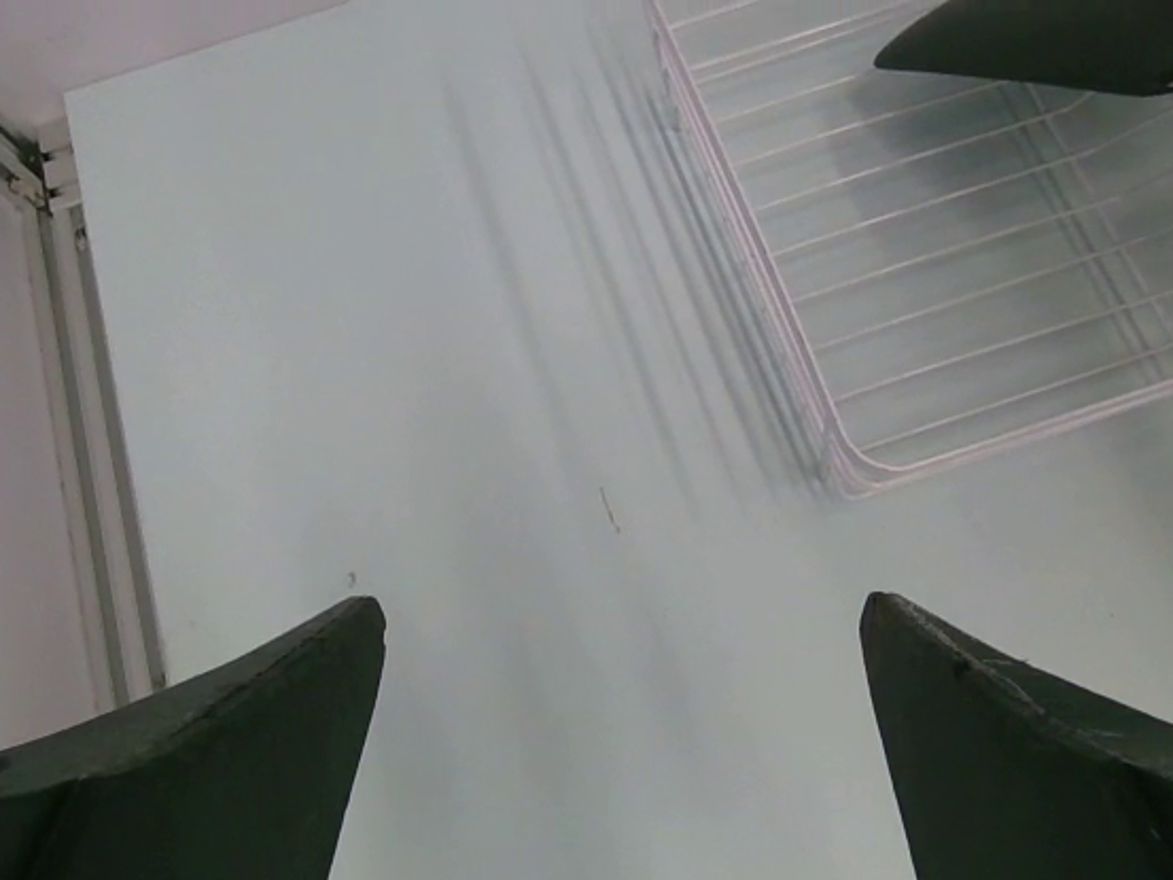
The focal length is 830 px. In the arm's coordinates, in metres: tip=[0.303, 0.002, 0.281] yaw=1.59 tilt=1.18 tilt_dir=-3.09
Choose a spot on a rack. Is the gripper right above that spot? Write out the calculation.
Rack: at (991, 266)
Where the gripper would land: (666, 711)
Error right in the image ≈ 0.188 m
Error up in the image ≈ 0.240 m
Image right, in the arm's axes = (cos(yaw), sin(yaw)) = (cos(1.59), sin(1.59)) = (-0.019, 1.000)
Image up, in the arm's axes = (-sin(yaw), cos(yaw)) = (-1.000, -0.019)
Move = error right × image right + error up × image up = 0.188 × (-0.019, 1.000) + 0.240 × (-1.000, -0.019) = (-0.244, 0.183) m
Goal = tip + move = (0.303, 0.002) + (-0.244, 0.183) = (0.059, 0.185) m
Distance to move = √((-0.244)² + 0.183²) = 0.305 m
Lined up (within 0.02 m)? 0.305 ≥ 0.02, so no
